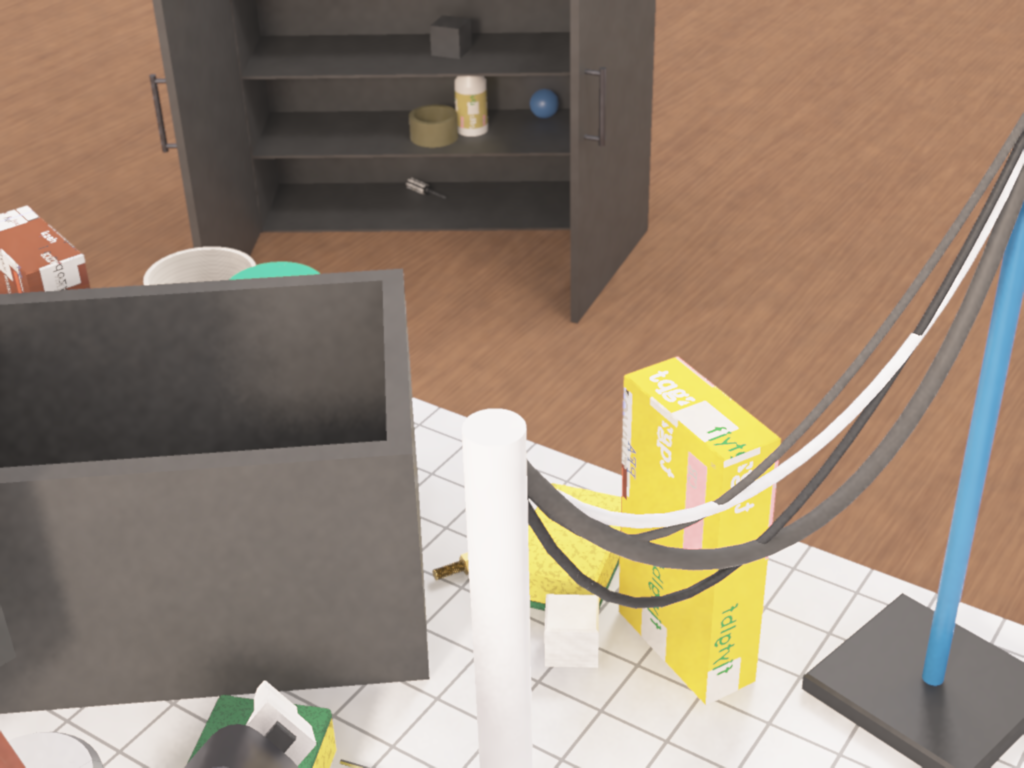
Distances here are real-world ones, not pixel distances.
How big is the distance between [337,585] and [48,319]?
269mm

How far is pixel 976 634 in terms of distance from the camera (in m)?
0.889

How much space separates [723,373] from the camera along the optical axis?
2.435m

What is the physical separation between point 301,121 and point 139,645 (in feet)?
7.238

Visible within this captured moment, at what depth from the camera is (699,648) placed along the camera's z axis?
83.0 cm

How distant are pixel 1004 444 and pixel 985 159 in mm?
1038

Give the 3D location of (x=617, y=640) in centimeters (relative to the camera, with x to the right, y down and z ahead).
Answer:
(6.5, 15.8, 89.1)

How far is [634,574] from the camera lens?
2.871ft

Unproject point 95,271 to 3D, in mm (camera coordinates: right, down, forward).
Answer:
(-799, -216, 2770)

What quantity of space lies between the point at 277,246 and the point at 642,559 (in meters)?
2.372

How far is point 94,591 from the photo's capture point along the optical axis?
31.73 inches

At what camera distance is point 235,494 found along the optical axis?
77.7 cm

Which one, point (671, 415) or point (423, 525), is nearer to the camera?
point (671, 415)

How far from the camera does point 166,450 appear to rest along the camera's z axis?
984 mm

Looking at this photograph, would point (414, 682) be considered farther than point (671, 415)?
Yes

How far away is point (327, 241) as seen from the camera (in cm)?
284.9
